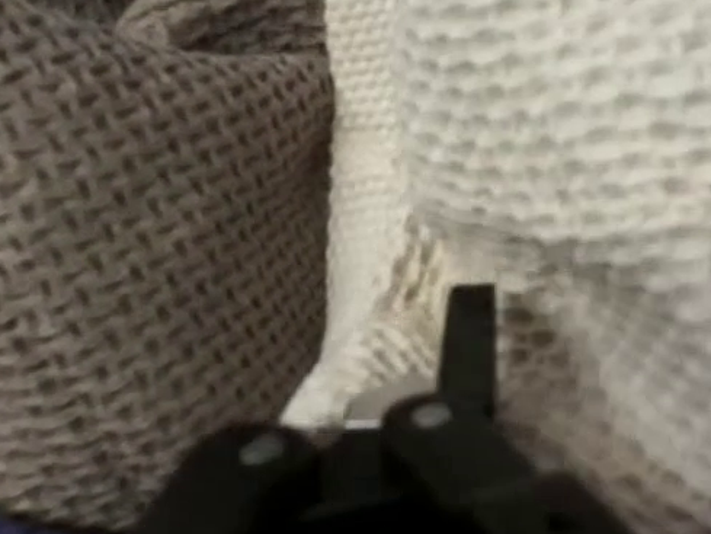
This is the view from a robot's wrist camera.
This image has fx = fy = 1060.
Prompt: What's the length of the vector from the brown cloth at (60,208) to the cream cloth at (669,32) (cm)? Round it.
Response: 9 cm.

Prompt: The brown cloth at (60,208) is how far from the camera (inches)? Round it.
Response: 6 in.

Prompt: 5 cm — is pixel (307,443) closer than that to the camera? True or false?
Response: False.

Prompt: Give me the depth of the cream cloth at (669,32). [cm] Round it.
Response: 14 cm.

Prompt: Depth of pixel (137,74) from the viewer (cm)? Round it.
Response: 17 cm.

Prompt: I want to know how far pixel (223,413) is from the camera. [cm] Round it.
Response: 18 cm.

